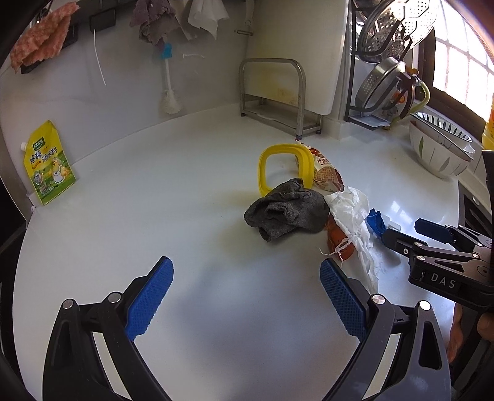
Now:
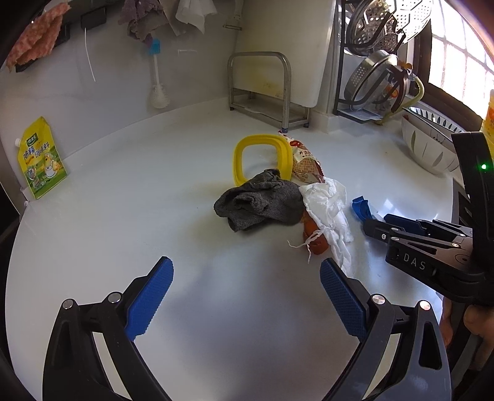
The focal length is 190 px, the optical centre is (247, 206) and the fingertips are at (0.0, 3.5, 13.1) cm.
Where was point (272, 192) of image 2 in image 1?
[301, 202]
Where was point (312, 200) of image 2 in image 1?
[338, 209]
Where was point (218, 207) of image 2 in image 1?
[248, 217]
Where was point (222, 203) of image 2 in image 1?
[252, 213]
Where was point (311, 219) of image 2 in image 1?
[338, 228]
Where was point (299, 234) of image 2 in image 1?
[325, 242]
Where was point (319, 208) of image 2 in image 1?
[345, 217]
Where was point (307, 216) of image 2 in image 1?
[333, 224]
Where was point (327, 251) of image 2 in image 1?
[352, 257]
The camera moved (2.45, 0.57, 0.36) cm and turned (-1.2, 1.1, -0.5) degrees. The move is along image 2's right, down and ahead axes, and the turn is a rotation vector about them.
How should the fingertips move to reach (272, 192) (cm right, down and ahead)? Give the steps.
Same point in image 1: (301, 202)
Lens distortion: too large to triangulate
Depth by eye ~ 17.1 cm
Right of the camera = (x - centre x) * depth / focal length = (272 - 247) * 17.1 / 190 = 2.3 cm
Down from the camera = (y - centre y) * depth / focal length = (192 - 206) * 17.1 / 190 = -1.3 cm
From the fingertips = (right, down, depth) - fingertips = (2.3, -1.3, 17.1) - (0.0, 3.5, 13.1) = (2.3, -4.8, 4.0) cm
Between the fingers? no
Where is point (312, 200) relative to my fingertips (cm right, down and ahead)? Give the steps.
Same point in image 1: (338, 209)
Lens distortion: too large to triangulate
Depth by eye ~ 15.6 cm
Right of the camera ~ 5.6 cm
Down from the camera ~ -0.5 cm
From the fingertips = (right, down, depth) - fingertips = (5.6, -0.5, 15.6) - (0.0, 3.5, 13.1) = (5.6, -4.0, 2.5) cm
Between the fingers? no
